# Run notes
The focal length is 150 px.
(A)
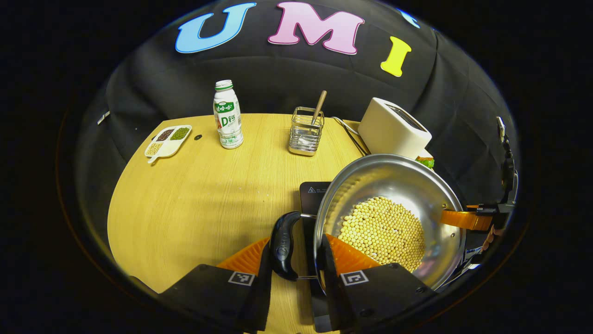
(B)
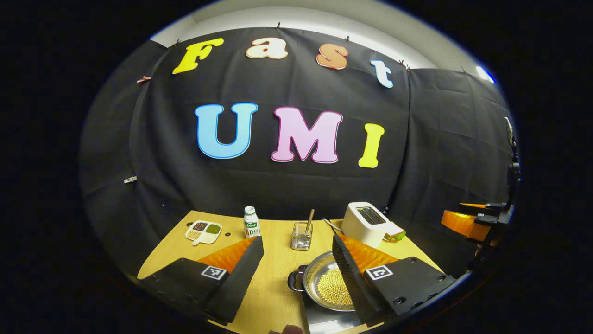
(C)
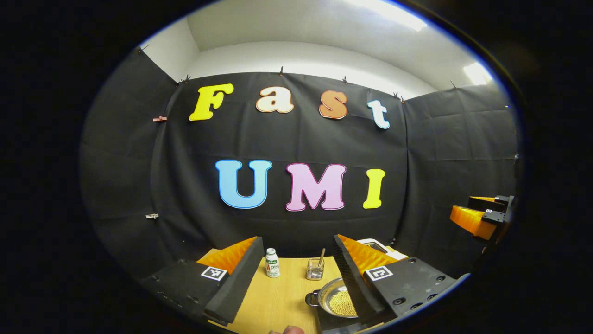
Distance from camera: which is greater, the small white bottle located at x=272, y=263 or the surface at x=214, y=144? The surface at x=214, y=144
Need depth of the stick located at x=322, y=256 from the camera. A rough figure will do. Around 0.59 m
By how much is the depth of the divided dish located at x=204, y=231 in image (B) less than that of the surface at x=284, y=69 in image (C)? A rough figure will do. 0.37 m
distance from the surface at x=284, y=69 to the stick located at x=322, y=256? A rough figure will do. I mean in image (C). Around 1.39 m
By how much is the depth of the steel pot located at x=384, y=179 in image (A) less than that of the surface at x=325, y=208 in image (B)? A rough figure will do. 0.68 m
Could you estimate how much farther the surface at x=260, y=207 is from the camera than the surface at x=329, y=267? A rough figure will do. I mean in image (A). Around 0.20 m
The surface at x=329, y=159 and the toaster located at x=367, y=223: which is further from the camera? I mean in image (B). The surface at x=329, y=159
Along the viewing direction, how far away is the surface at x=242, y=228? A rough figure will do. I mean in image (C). Around 0.81 m
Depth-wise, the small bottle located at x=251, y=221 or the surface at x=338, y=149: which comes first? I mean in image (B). The small bottle located at x=251, y=221
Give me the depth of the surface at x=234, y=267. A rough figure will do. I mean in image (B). Around 0.08 m
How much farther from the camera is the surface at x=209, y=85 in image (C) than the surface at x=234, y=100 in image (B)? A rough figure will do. 0.15 m
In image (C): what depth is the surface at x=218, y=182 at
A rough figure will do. Around 0.80 m
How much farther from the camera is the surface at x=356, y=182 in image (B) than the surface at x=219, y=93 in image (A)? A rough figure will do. 0.63 m
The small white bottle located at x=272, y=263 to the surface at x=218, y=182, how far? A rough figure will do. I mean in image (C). Around 0.59 m
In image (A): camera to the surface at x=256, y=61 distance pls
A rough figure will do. Around 0.41 m
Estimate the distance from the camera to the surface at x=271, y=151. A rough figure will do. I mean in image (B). Around 0.75 m
